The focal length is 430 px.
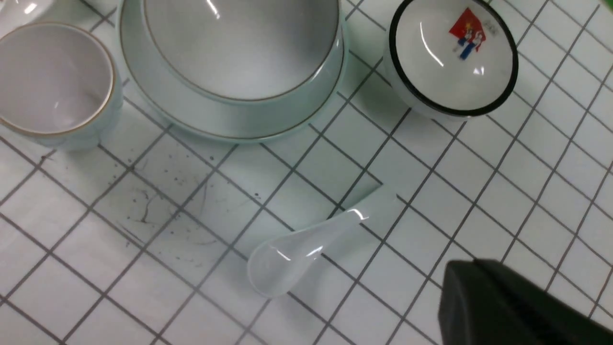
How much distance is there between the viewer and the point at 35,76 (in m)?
0.28

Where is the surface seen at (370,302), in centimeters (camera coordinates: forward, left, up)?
(34.5, -4.4, -9.7)

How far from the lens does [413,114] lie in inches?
15.40

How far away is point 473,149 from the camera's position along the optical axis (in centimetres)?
39.7

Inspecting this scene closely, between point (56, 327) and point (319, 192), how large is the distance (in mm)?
208

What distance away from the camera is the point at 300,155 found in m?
0.36

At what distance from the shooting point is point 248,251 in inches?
13.08

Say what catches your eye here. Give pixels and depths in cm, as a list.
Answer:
- spoon (306, 248): 33.7 cm

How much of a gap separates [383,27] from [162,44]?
0.668 feet

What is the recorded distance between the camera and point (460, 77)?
15.39 inches

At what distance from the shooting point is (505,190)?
396 millimetres

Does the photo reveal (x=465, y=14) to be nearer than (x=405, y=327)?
No

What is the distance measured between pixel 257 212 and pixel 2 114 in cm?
17.4

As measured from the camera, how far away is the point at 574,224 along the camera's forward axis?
40.4cm

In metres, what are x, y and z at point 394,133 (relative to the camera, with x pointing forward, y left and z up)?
(0.382, -0.070, 0.042)

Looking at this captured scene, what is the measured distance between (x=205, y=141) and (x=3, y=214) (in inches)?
5.76

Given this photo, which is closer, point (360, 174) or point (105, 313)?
point (105, 313)

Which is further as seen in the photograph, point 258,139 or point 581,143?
point 581,143
